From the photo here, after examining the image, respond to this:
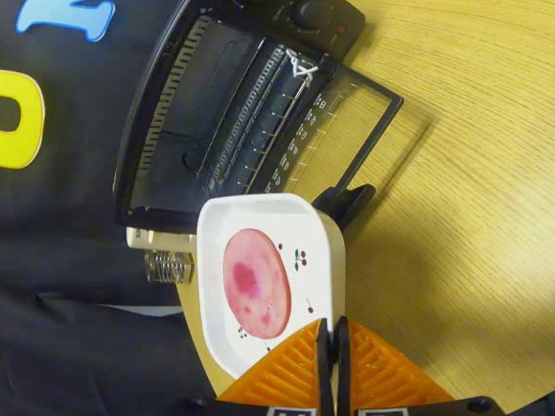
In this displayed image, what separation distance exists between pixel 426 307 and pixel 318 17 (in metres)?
0.286

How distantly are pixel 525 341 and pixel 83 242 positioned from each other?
37.71 inches

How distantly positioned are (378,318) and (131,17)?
75.2 centimetres

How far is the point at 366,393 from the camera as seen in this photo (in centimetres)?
8.1

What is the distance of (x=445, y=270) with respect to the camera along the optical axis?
0.583 ft

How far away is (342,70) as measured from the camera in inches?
9.85

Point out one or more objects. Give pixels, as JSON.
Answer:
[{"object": "wire rack", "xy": [257, 118]}, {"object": "white plate", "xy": [307, 223]}]

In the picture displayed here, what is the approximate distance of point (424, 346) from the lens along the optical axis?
18.1 centimetres

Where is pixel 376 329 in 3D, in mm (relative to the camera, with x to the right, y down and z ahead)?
(72, 109, 214)

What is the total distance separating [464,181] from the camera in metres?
0.170

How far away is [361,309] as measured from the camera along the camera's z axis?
0.742 feet

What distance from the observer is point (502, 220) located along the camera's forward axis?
0.150m

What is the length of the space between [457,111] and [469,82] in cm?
2.8

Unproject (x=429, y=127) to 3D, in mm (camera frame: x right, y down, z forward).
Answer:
(107, -67, 194)

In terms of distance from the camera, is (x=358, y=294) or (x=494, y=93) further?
(x=358, y=294)

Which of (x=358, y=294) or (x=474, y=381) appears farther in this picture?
(x=358, y=294)

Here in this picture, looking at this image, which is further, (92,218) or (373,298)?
(92,218)

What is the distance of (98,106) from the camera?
1.933 ft
